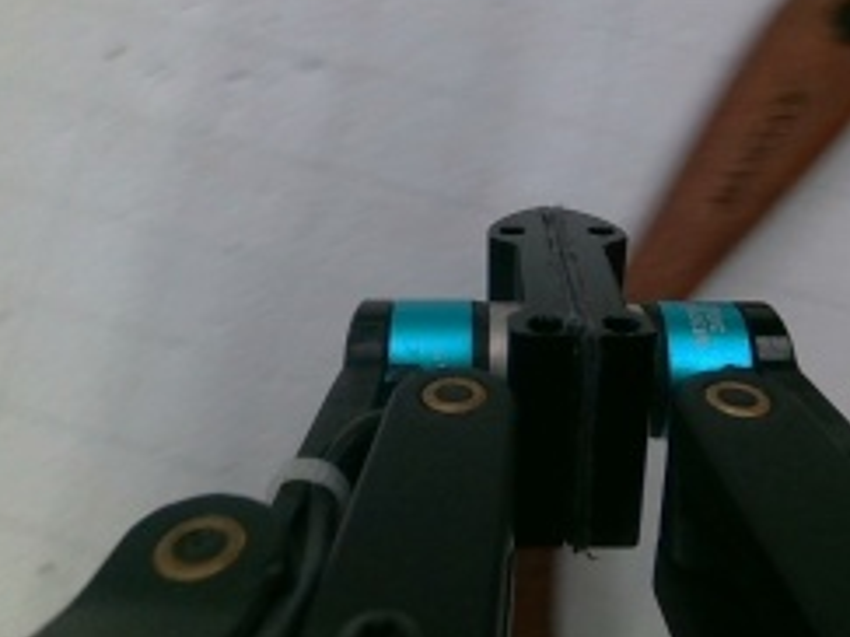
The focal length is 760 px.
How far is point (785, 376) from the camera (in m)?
0.08
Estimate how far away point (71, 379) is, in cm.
14.1
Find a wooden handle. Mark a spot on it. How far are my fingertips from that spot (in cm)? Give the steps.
Where the fingertips would meet: at (540, 288), depth ≈ 11.4 cm
Wooden handle: at (834, 36), depth ≈ 13.4 cm
Forward = object depth - fingertip depth = 13.4 - 11.4 = 2.0 cm
Right of the fingertips ≈ 5.4 cm
Down from the fingertips ≈ -4.3 cm
Total distance = √(forward² + right² + down²) = √(2.0² + 5.4² + (-4.3)²) = 7.2 cm
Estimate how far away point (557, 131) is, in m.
0.14
